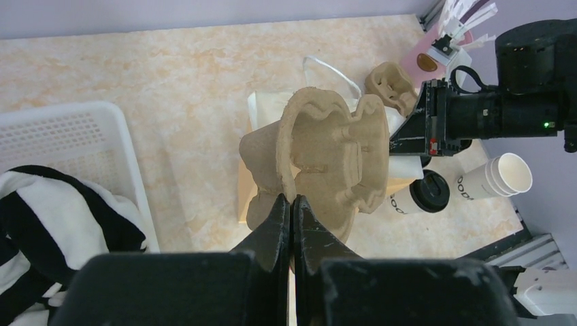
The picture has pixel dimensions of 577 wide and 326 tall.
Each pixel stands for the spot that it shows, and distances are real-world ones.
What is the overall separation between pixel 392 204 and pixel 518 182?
0.867ft

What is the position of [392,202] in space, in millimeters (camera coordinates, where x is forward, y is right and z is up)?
(661, 224, -88)

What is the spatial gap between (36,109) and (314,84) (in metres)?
0.549

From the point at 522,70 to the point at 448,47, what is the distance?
11.7 centimetres

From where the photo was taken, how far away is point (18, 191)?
1.267 ft

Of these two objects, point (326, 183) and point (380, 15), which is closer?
point (326, 183)

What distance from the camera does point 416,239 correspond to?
0.671 metres

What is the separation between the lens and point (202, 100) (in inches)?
25.51

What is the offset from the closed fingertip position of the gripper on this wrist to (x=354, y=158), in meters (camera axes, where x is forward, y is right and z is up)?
(0.069, 0.045, 0.023)

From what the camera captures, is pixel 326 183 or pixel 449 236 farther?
pixel 449 236

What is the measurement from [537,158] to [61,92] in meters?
1.126

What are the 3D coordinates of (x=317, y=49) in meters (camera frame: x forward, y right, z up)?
(0.778, 0.064, 0.301)

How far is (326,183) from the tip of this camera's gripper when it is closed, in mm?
68

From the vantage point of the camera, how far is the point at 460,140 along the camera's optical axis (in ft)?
1.347

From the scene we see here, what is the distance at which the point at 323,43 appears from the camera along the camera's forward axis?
2.595 feet

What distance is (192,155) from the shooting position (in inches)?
23.75

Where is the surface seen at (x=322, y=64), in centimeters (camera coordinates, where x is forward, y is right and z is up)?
(76.4, 7.5, 25.8)

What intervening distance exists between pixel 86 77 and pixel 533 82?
2.428 ft

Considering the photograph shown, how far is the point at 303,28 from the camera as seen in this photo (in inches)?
31.09

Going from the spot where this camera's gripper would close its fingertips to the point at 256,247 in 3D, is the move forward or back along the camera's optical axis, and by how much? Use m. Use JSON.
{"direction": "back", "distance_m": 0.069}

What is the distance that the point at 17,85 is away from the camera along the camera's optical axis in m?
0.560

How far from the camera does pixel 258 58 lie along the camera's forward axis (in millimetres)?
722

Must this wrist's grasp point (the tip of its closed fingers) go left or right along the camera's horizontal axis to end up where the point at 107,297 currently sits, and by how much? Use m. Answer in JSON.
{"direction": "left", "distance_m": 0.019}

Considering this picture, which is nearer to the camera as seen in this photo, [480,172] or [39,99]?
[39,99]

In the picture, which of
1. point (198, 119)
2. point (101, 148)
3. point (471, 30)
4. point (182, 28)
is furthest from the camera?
point (471, 30)

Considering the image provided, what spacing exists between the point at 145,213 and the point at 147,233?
0.102 ft

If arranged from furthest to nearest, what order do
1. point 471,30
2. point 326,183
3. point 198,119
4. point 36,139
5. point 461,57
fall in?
1. point 471,30
2. point 198,119
3. point 36,139
4. point 461,57
5. point 326,183
